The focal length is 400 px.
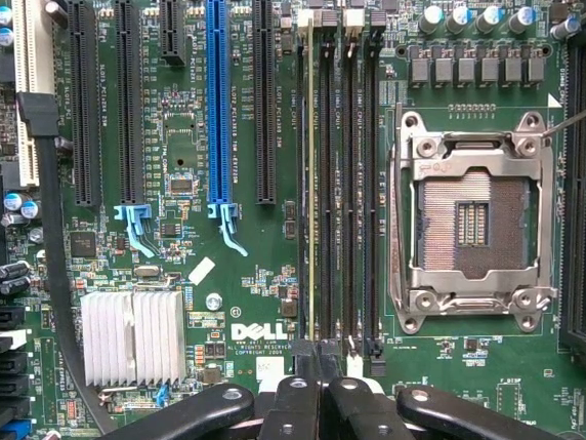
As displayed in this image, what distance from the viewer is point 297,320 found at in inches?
7.53

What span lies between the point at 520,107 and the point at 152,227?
18.1cm

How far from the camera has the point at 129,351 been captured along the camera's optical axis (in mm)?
182

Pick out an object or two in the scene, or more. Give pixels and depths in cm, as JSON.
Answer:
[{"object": "processor socket", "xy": [472, 225], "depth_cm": 18.8}]

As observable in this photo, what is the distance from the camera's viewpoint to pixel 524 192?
0.19m

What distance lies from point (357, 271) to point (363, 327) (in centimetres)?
2.7

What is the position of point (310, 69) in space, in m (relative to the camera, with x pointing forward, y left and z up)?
(0.175, -0.008, 0.065)

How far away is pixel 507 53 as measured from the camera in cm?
18.7

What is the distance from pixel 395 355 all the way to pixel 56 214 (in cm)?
17.0

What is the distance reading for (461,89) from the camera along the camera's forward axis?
0.19 metres

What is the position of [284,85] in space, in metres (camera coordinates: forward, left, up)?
(0.187, 0.004, 0.062)

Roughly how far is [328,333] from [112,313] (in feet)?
0.33

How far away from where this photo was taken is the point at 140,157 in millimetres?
185

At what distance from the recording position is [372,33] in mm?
173

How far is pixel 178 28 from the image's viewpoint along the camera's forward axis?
18.0 cm
